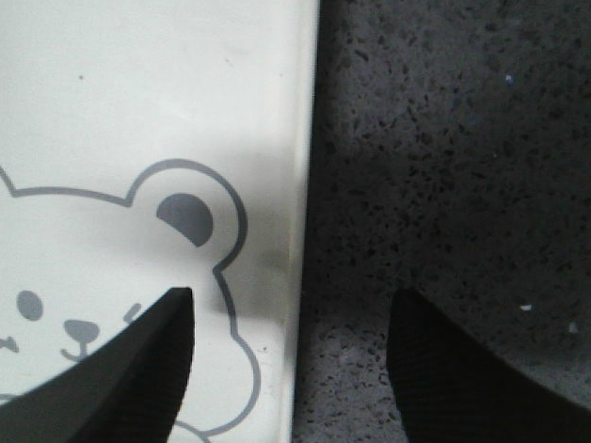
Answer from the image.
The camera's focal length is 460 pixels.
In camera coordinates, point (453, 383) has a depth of 8 cm.
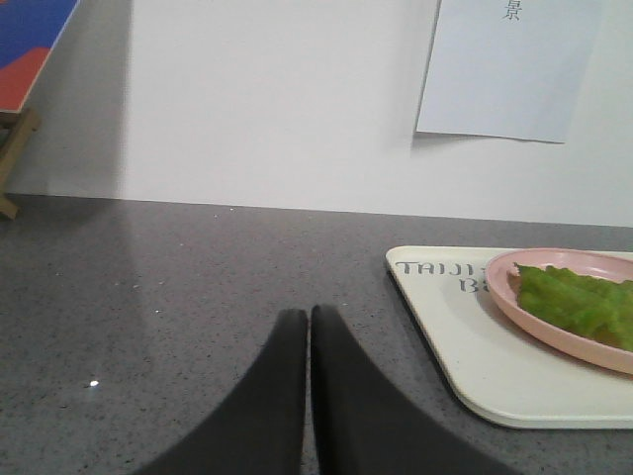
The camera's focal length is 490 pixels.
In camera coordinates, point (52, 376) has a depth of 31 cm.
